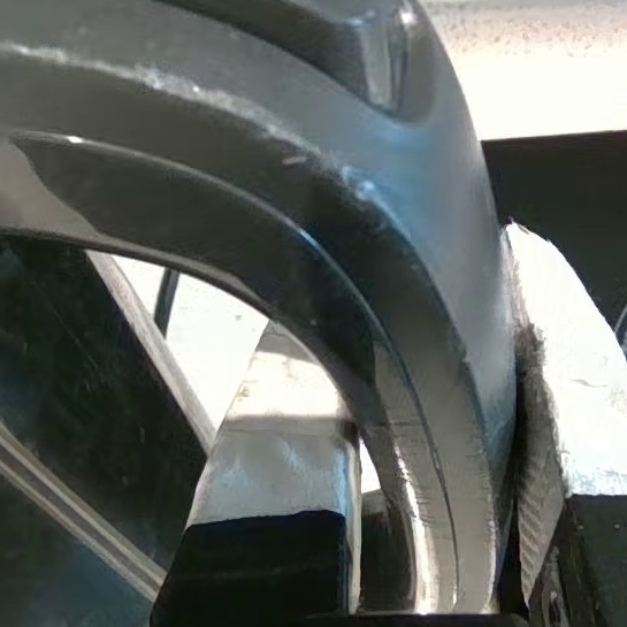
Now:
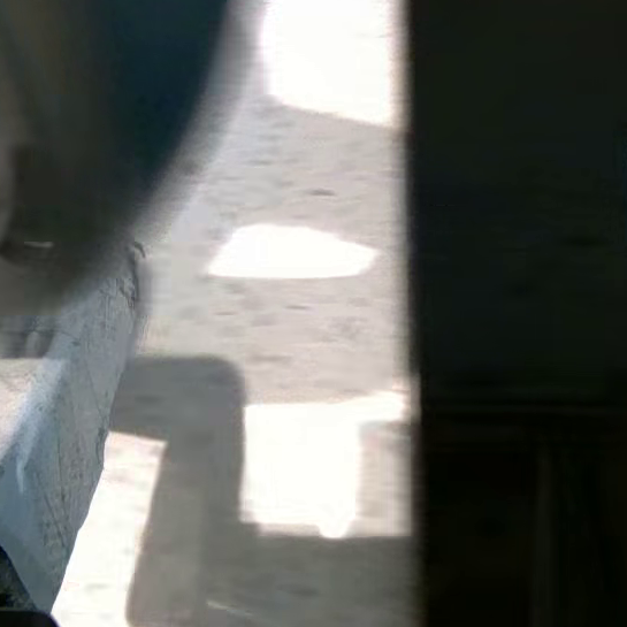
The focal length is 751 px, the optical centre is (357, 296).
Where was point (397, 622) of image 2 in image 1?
out of view
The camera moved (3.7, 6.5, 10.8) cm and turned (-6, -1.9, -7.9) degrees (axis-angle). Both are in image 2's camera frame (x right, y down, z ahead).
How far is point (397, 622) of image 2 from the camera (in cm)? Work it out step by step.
In image 1: out of view, so can't triangulate
Depth by eye ≈ 15.2 cm
